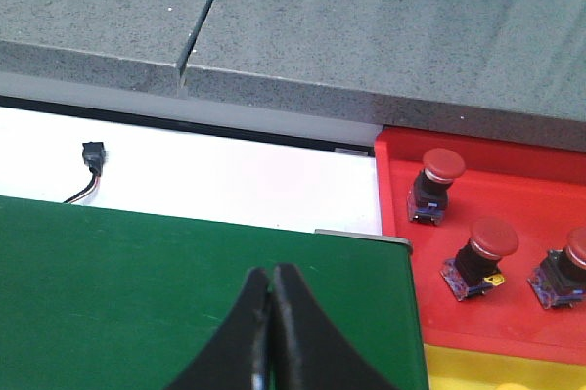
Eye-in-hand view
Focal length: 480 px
left or right from the jaws to the round red-capped push button at (493,237) ... Right.
left or right from the jaws to the yellow tray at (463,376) ... Right.
the yellow tray offset from the gripper tips along pointing direction ... 7.9 inches.
sensor-to-round red-capped push button at (493,237) distance ... 15.1 inches.
